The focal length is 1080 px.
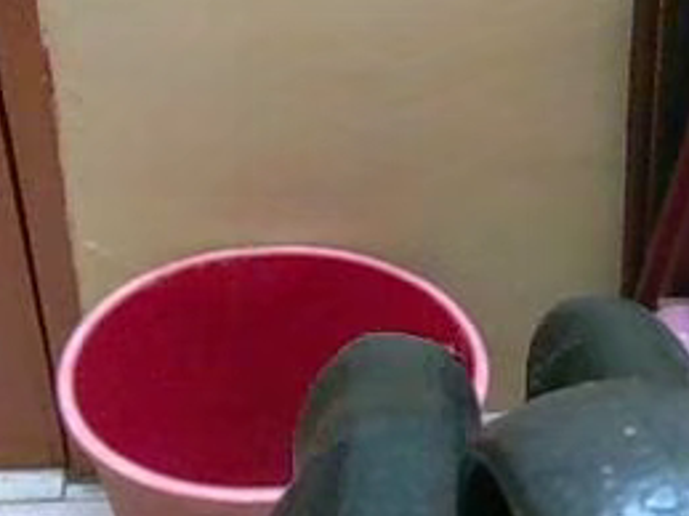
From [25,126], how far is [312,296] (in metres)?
0.252

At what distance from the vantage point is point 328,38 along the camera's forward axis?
30.91 inches

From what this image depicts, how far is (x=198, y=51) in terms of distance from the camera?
0.791m

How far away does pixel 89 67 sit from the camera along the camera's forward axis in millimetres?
797

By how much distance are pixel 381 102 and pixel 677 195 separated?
0.746 ft

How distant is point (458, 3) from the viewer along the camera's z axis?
2.529 feet

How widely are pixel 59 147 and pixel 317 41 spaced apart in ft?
0.697

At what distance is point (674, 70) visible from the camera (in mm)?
743

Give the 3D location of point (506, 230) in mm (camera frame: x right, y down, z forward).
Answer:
(136, -25, 897)

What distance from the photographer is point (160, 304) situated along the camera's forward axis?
857mm

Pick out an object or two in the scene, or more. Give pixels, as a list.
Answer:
- red bin (272, 402)

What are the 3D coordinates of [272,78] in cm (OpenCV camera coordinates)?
(-5.0, -13.1, 80.4)

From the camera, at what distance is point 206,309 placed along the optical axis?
0.879m

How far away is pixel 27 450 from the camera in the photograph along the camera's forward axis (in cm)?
103.1

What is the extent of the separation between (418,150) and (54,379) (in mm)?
391
